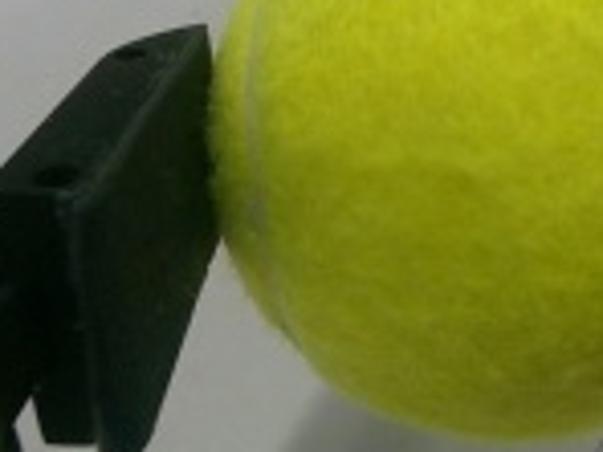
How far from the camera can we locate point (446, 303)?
0.275 ft

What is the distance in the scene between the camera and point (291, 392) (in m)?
0.164

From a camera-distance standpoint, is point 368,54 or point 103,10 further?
point 103,10

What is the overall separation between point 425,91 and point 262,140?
20 mm

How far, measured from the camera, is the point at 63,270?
7.6 centimetres

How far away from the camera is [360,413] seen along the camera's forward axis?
0.163 meters

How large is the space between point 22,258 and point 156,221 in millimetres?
14

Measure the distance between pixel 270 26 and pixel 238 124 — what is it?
0.44 inches

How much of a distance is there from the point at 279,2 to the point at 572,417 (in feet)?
0.170

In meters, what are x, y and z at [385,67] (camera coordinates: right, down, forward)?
(0.008, -0.015, 0.080)

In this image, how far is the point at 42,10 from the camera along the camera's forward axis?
21.1cm

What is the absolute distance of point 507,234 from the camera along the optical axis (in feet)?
0.258

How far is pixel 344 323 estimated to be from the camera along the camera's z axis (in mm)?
91

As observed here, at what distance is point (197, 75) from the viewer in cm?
10.0

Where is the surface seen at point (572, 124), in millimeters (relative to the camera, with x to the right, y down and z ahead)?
(24, -9, 75)

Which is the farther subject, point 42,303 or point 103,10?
point 103,10

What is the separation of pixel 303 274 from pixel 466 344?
1.8 centimetres

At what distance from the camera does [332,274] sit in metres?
0.089

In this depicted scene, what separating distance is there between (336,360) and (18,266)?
3.4cm

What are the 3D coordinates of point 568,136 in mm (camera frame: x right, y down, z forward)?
(24, -8, 75)

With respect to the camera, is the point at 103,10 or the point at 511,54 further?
the point at 103,10
